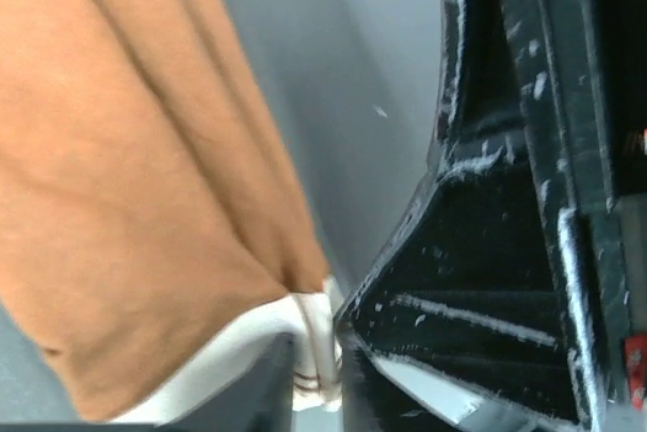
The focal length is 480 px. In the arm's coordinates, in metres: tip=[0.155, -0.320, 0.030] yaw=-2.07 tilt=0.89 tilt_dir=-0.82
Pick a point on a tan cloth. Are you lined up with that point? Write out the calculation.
Tan cloth: pixel (102, 164)
Going straight down, the gripper lands at: (315, 344)
Offset right in the image ≈ -0.060 m
Offset up in the image ≈ 0.052 m
Image right, in the arm's axes = (cos(yaw), sin(yaw)) = (cos(-2.07), sin(-2.07)) = (-0.479, -0.878)
Image up, in the arm's axes = (-sin(yaw), cos(yaw)) = (0.878, -0.479)
Move = offset right × image right + offset up × image up = -0.060 × (-0.479, -0.878) + 0.052 × (0.878, -0.479) = (0.074, 0.028) m
Goal = tip + move = (0.155, -0.320) + (0.074, 0.028) = (0.229, -0.292) m
Distance to move = √(0.074² + 0.028²) = 0.079 m
Lined up (within 0.02 m)? 0.079 ≥ 0.02, so no
